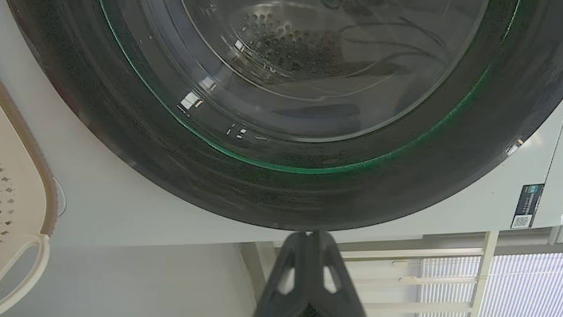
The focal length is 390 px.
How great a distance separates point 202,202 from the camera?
407 mm

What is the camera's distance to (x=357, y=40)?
37.6cm

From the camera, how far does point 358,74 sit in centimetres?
38.5

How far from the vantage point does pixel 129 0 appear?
33.4 cm

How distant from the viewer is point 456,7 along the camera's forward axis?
330 mm

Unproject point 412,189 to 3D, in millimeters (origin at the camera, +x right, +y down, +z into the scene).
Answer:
(129, 31, 372)

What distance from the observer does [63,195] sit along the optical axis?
47.7 cm

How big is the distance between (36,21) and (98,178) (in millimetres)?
187

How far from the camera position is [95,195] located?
0.47 m

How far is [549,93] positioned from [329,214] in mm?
224

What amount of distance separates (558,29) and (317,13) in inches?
7.99

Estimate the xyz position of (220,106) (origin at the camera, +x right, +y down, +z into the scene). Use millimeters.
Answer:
(-62, -53, 410)

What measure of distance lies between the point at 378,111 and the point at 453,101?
0.232ft

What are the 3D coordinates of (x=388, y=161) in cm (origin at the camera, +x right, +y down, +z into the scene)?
(10.5, 0.4, 37.1)

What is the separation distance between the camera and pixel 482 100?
0.33m

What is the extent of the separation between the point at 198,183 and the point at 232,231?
0.11 metres

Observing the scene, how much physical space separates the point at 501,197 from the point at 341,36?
0.25 m

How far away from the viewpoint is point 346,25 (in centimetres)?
37.3
